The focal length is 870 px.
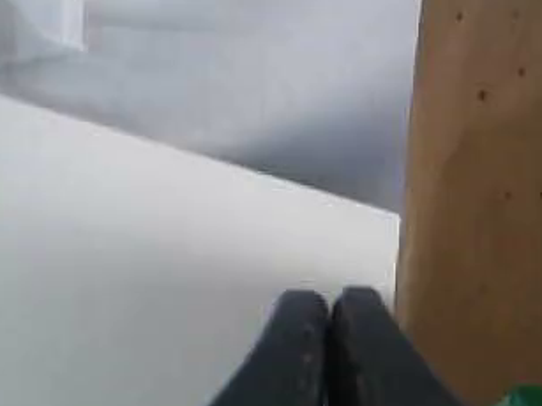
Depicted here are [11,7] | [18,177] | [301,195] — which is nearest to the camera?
[18,177]

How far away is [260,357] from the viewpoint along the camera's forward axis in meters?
0.10

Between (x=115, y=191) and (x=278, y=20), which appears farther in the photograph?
(x=278, y=20)

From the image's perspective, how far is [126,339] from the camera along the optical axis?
0.49 m

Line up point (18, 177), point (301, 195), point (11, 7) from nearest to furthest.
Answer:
point (18, 177), point (301, 195), point (11, 7)

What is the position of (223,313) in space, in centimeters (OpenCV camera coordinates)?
(-2.9, 6.7, 53.8)

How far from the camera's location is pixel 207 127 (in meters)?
0.88

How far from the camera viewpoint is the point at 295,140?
0.88 meters

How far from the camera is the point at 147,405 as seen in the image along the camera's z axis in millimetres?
450

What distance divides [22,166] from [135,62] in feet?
0.87

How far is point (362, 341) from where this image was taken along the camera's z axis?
9.9 cm

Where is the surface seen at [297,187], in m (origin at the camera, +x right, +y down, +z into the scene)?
(0.022, -0.013, 0.724)

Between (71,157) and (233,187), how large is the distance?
0.13 m

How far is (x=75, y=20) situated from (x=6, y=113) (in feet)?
0.51

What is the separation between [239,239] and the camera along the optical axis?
2.045 feet

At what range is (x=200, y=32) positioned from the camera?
33.87 inches

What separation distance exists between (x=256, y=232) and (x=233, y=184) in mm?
74

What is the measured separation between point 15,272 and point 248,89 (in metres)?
0.40

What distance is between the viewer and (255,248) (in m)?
0.62

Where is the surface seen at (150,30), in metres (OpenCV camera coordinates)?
(-0.119, -0.171, 0.864)

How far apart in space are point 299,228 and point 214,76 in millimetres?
269

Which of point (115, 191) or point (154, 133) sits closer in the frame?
point (115, 191)

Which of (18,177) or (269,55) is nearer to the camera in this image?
(18,177)
